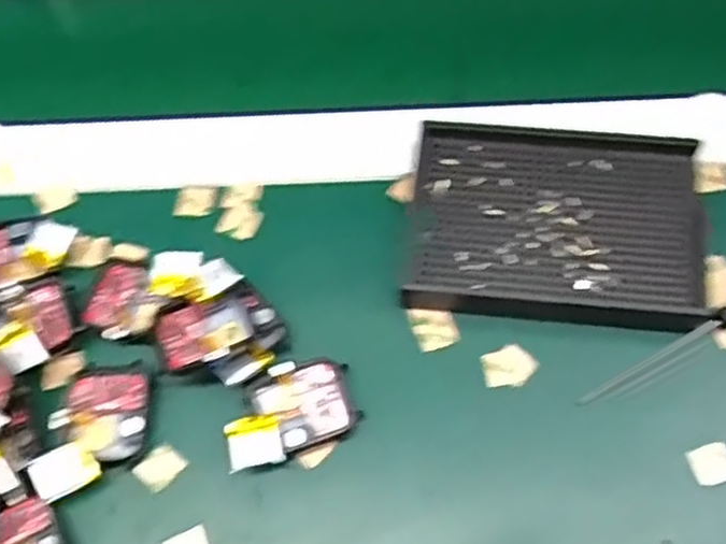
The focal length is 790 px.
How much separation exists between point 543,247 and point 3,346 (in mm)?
244

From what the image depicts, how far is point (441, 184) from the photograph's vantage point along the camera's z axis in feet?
1.25

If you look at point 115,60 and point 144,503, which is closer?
point 144,503

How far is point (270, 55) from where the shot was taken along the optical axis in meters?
1.48

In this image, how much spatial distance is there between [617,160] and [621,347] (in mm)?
91

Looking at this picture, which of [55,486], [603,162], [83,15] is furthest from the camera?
[83,15]

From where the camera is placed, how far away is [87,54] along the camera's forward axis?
1.44 metres

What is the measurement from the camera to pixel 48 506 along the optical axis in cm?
34.0

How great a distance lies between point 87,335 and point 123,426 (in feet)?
0.16

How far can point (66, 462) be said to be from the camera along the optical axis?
346mm

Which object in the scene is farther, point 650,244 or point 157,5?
point 157,5

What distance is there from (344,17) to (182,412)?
3.822 ft

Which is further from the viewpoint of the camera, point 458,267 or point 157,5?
point 157,5

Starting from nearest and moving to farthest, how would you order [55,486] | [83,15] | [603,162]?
[55,486] → [603,162] → [83,15]

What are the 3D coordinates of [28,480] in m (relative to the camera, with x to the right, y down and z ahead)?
(-0.140, 0.087, 0.340)

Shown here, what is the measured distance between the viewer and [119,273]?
1.267 ft

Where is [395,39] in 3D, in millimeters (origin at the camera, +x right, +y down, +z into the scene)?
(56, -405, 1378)

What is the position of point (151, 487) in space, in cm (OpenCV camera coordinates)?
(-9.2, 9.4, 35.0)

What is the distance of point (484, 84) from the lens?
1318mm

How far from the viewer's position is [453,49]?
51.69 inches

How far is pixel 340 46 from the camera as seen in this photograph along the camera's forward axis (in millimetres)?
1445

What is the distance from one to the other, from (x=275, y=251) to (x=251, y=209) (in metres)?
0.03

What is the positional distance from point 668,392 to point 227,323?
0.20 m
